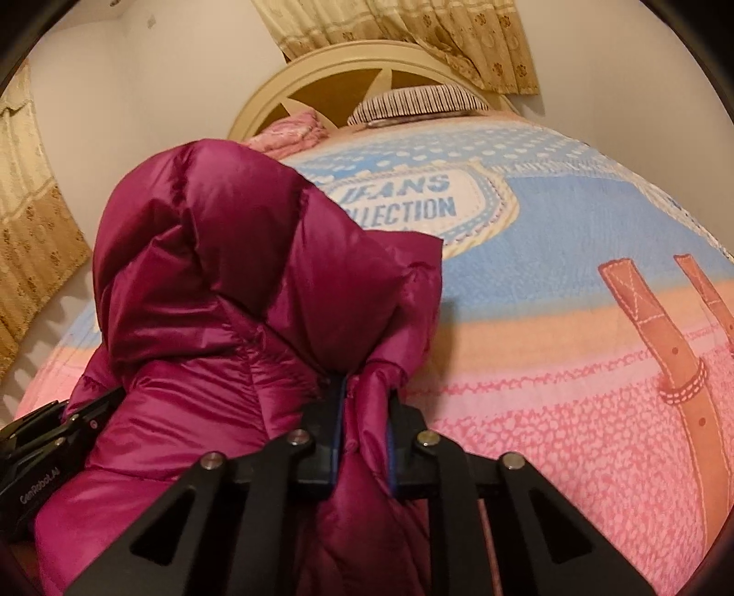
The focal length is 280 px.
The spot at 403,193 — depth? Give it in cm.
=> 36.1
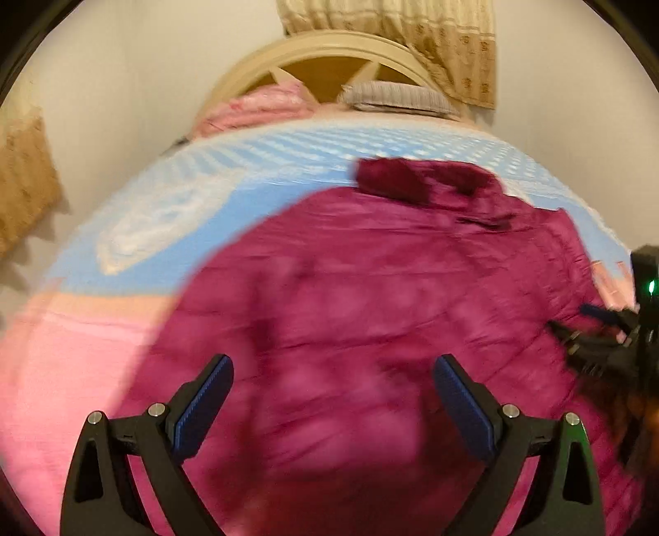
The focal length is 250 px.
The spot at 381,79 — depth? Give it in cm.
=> 113.8
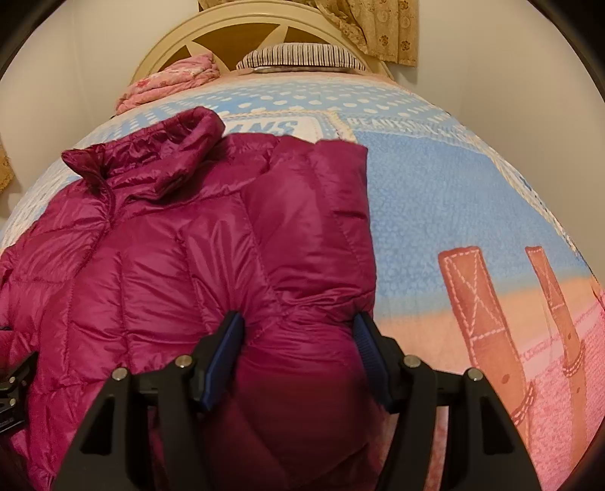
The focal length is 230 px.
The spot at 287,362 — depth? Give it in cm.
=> 8.4
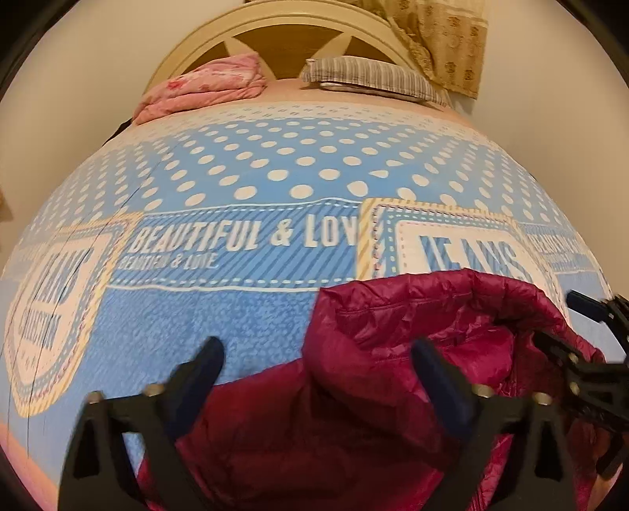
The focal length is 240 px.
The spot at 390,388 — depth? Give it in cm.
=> 9.6
